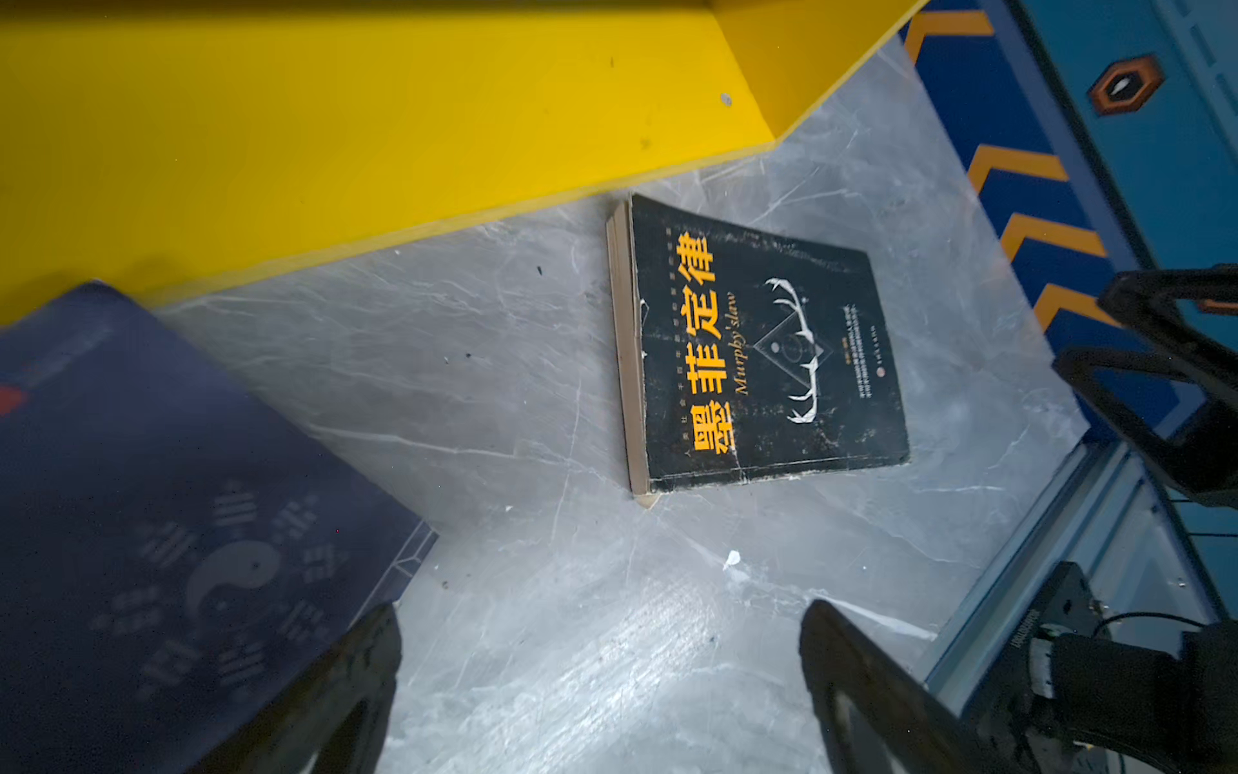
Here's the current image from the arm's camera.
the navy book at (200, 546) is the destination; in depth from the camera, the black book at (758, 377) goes closer
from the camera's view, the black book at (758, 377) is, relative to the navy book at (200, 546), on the right.
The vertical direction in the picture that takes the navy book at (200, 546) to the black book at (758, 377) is up.
